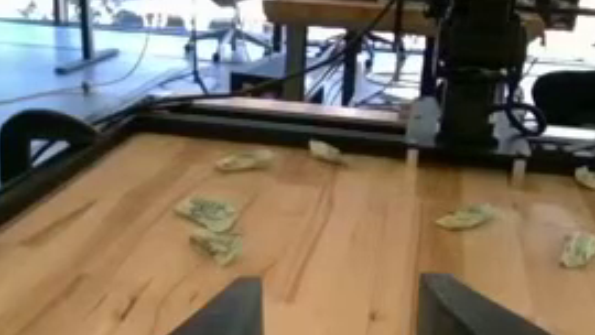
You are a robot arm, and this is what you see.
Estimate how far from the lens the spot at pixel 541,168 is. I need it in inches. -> The camera is 29.1 inches from the spot at pixel 541,168.
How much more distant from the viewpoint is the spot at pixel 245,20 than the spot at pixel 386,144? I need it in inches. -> The spot at pixel 245,20 is farther by 142.1 inches.
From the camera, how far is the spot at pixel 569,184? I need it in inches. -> 28.1 inches.
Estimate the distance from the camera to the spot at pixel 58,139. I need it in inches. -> It's about 27.7 inches away.
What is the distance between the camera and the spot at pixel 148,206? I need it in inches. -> The camera is 23.9 inches from the spot at pixel 148,206.
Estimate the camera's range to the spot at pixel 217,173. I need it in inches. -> I'd say 27.3 inches.
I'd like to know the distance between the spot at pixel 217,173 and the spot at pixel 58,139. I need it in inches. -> Close to 6.4 inches.
